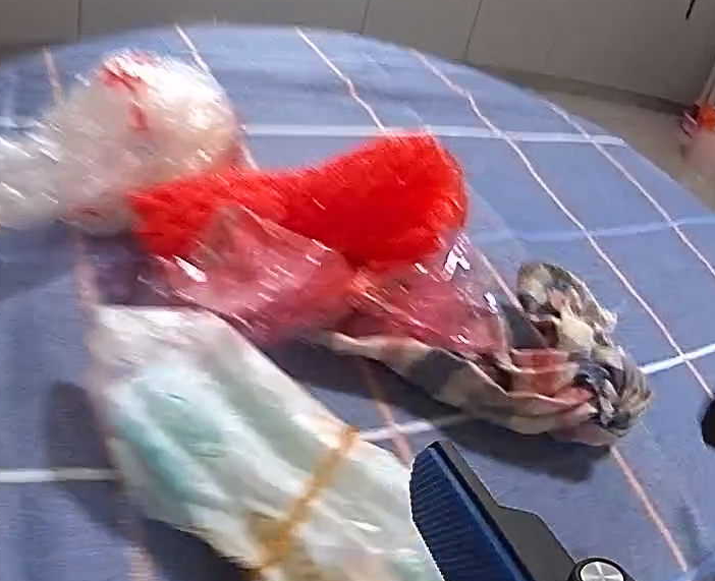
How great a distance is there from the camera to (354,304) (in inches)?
8.06

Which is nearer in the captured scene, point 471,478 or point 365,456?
point 471,478

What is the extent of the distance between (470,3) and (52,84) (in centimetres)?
194.0

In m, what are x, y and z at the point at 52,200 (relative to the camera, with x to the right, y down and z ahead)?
(-0.095, -0.029, 0.181)

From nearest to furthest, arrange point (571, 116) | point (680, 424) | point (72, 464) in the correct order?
point (72, 464)
point (680, 424)
point (571, 116)

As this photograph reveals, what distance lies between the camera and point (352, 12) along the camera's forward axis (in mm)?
1803

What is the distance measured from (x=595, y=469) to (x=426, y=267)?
0.340 feet

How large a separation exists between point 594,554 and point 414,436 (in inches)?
3.13

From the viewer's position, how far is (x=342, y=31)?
183.6 cm

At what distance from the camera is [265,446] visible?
149 millimetres

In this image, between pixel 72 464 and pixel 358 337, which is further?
pixel 358 337

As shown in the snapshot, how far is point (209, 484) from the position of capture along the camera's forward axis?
0.14 m

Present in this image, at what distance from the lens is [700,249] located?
37.9 cm

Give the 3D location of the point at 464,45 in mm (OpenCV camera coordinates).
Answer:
(411, -833, 2064)

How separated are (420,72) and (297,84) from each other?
11.4cm

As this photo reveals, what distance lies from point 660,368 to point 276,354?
19.1 centimetres

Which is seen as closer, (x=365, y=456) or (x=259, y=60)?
(x=365, y=456)

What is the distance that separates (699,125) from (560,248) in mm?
2483

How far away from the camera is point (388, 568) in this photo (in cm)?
14.1

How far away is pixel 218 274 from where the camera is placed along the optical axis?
0.575 feet

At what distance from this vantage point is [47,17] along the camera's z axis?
140.7 centimetres

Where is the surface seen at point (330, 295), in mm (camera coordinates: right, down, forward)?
(-8, 2, 192)

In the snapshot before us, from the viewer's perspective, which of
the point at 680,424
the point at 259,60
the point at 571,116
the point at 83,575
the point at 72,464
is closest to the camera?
the point at 83,575
